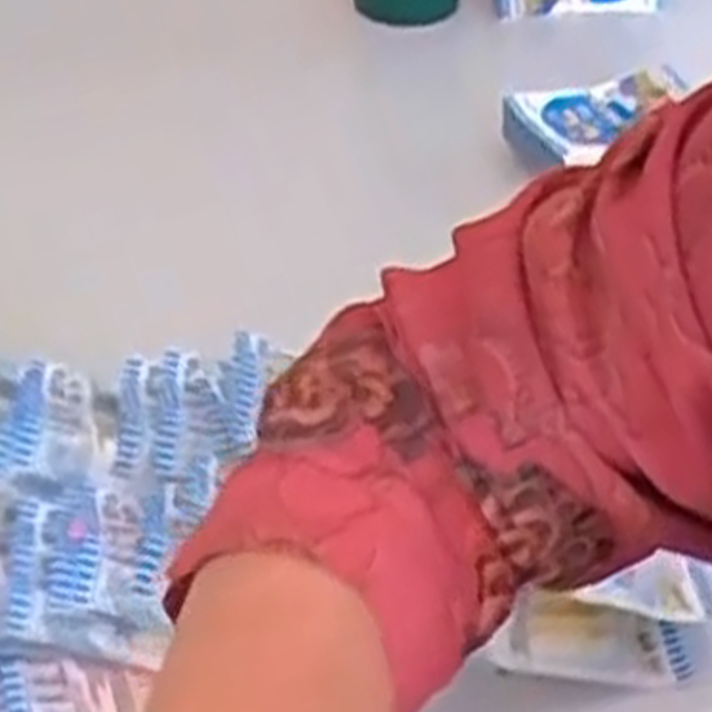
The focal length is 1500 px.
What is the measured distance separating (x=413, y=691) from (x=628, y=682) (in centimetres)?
17.5

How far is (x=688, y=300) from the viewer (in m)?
0.316

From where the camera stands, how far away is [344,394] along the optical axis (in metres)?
0.380

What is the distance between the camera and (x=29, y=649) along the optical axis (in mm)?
491

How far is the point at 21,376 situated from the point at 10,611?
12.2 cm

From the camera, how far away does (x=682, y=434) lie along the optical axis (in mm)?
327

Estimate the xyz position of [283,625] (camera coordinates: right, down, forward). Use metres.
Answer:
(-0.015, 0.057, 0.319)

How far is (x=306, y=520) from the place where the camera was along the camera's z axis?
13.55 inches

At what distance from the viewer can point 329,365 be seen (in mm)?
389

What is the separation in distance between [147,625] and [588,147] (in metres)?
0.382

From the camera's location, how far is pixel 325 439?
1.210ft

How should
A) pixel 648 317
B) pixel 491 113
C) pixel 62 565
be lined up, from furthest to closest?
pixel 491 113, pixel 62 565, pixel 648 317

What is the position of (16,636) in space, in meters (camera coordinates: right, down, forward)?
(-0.108, 0.090, 0.493)

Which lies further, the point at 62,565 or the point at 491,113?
the point at 491,113

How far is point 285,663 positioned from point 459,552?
0.083m

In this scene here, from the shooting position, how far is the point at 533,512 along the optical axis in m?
0.376

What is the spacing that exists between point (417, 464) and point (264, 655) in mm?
80

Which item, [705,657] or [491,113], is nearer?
[705,657]

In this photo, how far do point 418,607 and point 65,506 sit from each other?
227 millimetres

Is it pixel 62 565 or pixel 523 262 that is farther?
pixel 62 565

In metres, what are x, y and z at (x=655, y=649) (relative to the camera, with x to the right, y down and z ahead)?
(0.108, 0.106, 0.535)

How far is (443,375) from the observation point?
0.375 m

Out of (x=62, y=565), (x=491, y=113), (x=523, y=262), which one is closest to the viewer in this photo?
(x=523, y=262)
